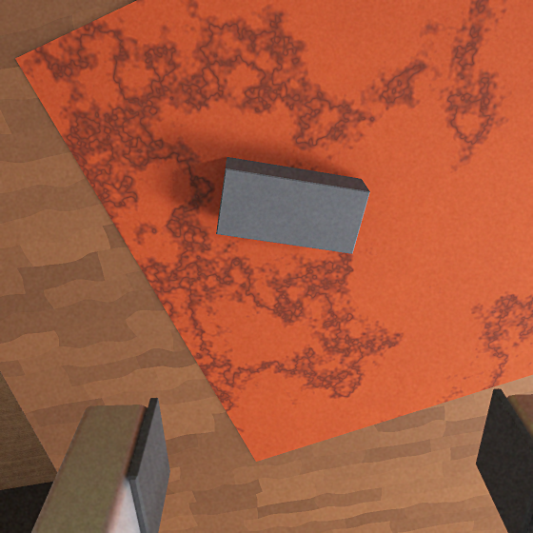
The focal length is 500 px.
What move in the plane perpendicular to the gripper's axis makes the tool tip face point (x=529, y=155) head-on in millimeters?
Approximately 135 mm right and 1 mm up.
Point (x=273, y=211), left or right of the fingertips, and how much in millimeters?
6 mm left or so.
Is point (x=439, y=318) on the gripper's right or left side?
My answer: right.
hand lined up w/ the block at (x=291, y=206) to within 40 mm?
yes
